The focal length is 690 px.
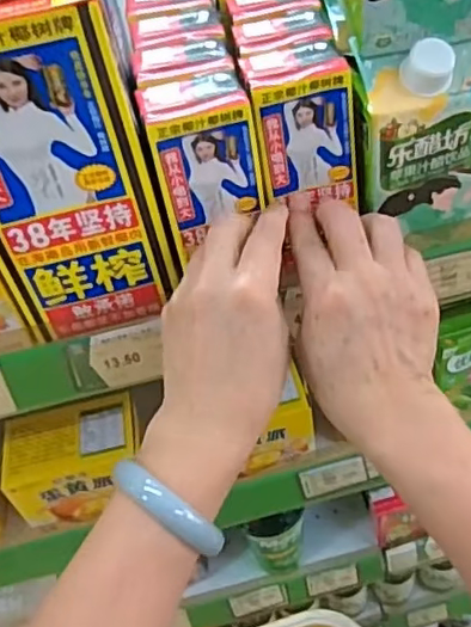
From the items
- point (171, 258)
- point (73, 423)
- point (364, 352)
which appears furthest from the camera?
point (73, 423)

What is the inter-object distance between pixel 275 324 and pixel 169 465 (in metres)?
0.09

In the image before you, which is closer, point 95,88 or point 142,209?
point 95,88

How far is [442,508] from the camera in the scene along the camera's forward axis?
340 mm

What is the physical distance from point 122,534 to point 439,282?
0.845 feet

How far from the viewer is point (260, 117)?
368 mm

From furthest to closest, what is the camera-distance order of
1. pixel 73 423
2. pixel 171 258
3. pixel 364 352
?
pixel 73 423 > pixel 171 258 > pixel 364 352

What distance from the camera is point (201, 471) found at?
13.41 inches

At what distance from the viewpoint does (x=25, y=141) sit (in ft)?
1.14

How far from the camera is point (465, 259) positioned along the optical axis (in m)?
0.45

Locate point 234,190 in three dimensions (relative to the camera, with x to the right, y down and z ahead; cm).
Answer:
(0.0, -6.9, 39.0)

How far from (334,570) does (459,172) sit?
56.0 cm

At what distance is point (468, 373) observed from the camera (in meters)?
0.58

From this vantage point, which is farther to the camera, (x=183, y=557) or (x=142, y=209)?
(x=142, y=209)

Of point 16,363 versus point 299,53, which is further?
point 16,363

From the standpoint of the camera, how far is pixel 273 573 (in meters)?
0.79

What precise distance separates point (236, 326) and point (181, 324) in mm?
33

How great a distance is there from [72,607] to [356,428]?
158mm

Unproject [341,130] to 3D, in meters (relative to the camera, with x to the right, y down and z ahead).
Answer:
(0.060, -0.103, 0.384)

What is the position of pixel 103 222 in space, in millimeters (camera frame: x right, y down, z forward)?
(-72, -50, 387)

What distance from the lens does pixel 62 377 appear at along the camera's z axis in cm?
45.2

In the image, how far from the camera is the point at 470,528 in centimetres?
33.3
